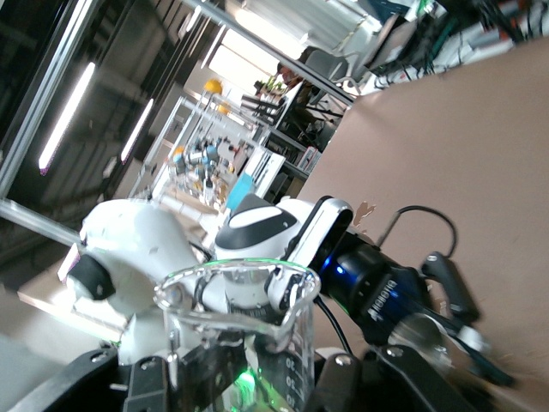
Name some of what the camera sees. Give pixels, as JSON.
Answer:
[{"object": "beaker", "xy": [288, 338]}]

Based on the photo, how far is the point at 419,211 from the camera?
69.6 cm

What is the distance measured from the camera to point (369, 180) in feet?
3.235

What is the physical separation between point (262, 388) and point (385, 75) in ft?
4.544

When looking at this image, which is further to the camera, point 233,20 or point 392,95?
point 233,20

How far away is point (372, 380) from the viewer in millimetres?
100

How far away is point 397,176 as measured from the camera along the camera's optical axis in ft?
2.800

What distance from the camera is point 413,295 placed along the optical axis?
31.6cm

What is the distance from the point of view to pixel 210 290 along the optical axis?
0.129m

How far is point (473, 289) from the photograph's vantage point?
48.8 cm

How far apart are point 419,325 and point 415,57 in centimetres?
104.5

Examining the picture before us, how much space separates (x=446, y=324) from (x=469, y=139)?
1.699 ft

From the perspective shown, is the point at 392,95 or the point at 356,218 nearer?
the point at 356,218

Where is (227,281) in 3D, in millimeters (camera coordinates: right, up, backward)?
(-19, -29, -131)

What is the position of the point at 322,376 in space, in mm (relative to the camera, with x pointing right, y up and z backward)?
(14, -51, -100)

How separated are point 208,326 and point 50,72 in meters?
1.595

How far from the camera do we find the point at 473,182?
59.6 cm
